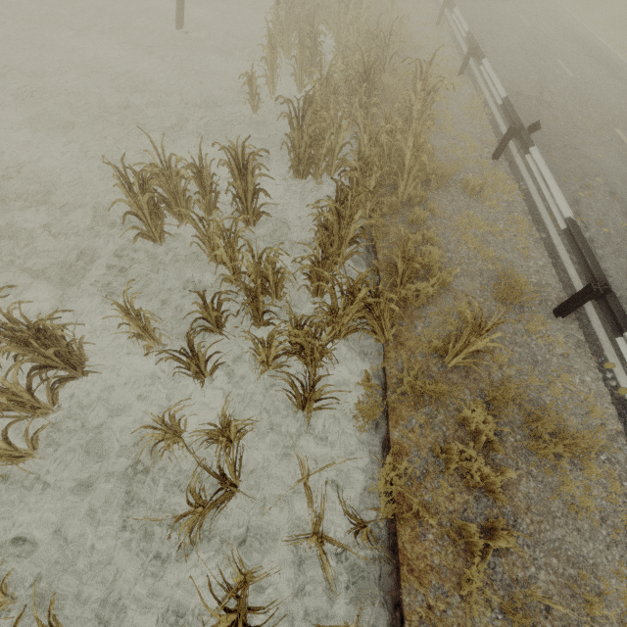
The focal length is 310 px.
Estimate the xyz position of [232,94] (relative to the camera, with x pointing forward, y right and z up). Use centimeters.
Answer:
(976, -252, 682)

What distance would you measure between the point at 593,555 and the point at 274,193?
323 inches

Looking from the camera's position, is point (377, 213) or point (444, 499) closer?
point (444, 499)

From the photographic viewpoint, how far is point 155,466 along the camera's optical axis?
4398mm

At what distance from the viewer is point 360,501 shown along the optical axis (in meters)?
4.34

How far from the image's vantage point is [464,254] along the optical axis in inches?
256

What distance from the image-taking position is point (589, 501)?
4.12m

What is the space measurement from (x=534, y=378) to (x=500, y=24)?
17.2 meters

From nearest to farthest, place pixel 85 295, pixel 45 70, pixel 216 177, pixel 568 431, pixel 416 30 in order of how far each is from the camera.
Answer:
pixel 568 431 → pixel 85 295 → pixel 216 177 → pixel 45 70 → pixel 416 30

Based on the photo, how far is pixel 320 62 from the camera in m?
7.26

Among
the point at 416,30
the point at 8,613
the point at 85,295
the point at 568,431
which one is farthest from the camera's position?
the point at 416,30

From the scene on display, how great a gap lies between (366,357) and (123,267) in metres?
4.92

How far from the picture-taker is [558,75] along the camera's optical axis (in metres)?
11.4

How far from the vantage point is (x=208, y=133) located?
8.56 metres

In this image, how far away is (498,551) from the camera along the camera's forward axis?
3852 mm

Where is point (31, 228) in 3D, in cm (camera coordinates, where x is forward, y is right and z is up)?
(638, -573, 173)

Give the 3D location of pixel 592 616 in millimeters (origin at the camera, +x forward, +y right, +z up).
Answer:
(3604, 3204, -3485)

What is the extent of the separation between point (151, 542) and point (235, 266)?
4049 millimetres

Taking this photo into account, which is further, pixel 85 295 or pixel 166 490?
pixel 85 295

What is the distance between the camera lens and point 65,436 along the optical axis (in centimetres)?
450

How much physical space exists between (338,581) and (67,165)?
32.5 ft

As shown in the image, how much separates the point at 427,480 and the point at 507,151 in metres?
8.85

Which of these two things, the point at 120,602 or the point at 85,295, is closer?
the point at 120,602
